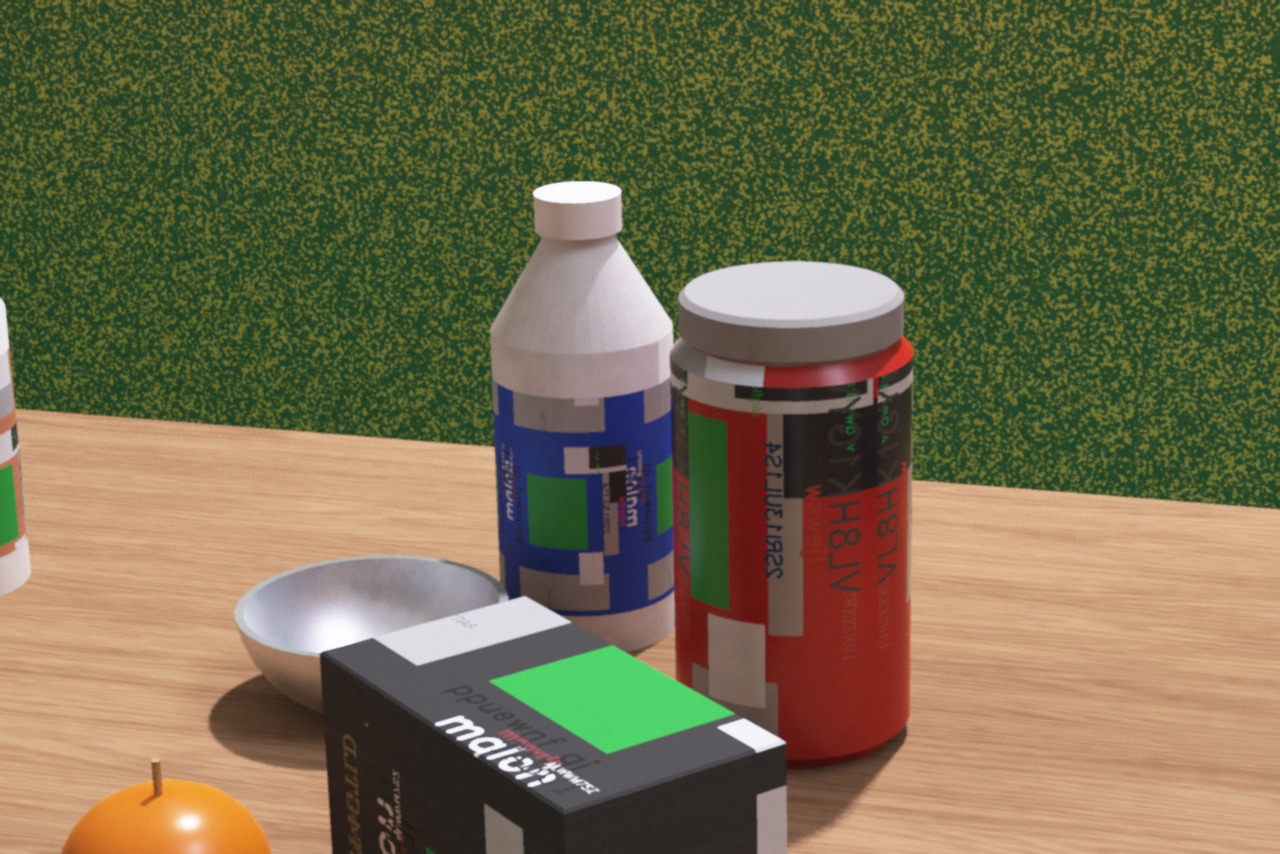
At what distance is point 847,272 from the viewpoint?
35.31 inches

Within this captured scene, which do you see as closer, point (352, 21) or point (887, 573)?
point (887, 573)

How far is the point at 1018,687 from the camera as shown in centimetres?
95.3

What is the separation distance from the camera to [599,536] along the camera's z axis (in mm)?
972

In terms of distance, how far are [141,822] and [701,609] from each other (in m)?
0.210

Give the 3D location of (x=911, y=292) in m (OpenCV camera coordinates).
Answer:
(0.132, -0.065, 1.369)

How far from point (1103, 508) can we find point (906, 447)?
0.257 meters

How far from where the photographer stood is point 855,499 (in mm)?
866

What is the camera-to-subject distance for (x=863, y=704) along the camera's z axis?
2.918ft

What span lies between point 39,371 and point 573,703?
0.841m

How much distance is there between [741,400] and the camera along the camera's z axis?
855mm

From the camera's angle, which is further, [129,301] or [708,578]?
[129,301]

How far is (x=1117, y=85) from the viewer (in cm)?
130.8

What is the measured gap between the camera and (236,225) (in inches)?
57.69

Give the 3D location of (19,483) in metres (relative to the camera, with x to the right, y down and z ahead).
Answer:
(-0.233, 0.021, 1.057)

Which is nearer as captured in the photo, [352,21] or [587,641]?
[587,641]

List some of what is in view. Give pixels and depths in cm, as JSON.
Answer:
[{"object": "bottle", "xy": [585, 426], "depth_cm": 95.9}]

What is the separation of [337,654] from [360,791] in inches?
1.53
